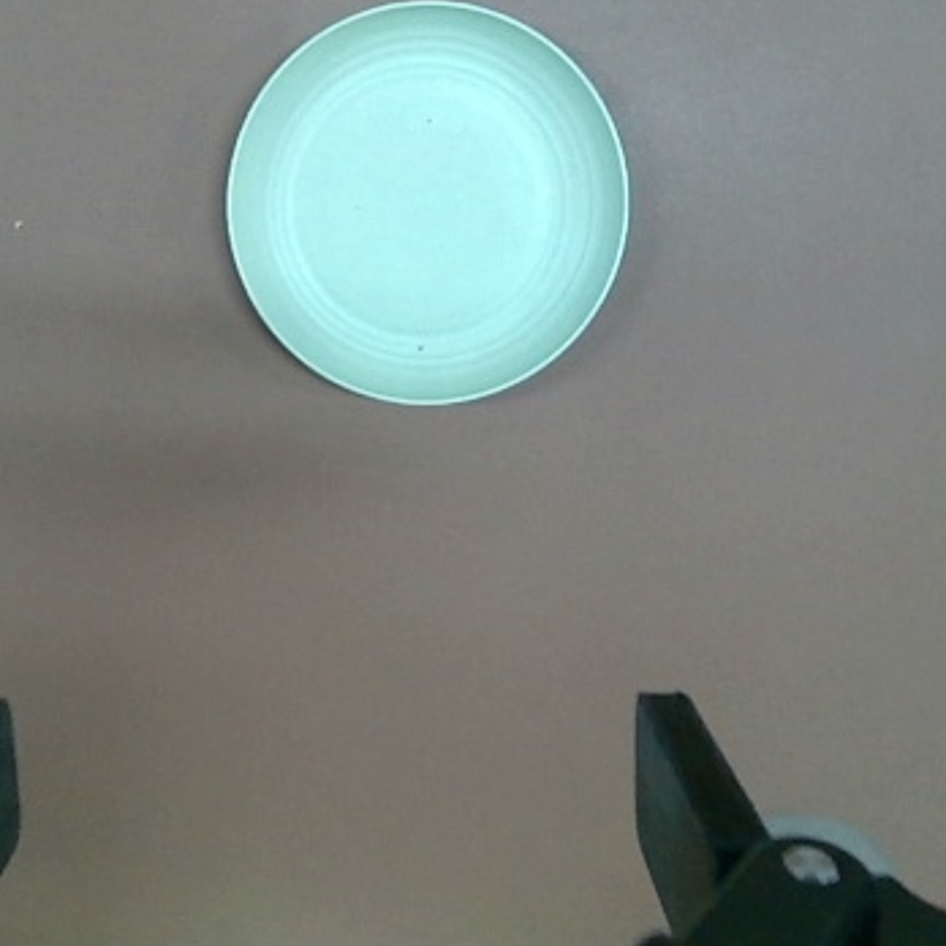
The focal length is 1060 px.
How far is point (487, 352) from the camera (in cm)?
61.6
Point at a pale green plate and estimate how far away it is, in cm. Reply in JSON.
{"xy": [428, 194], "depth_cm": 60.9}
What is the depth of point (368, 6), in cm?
59.7
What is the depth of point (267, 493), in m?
0.639
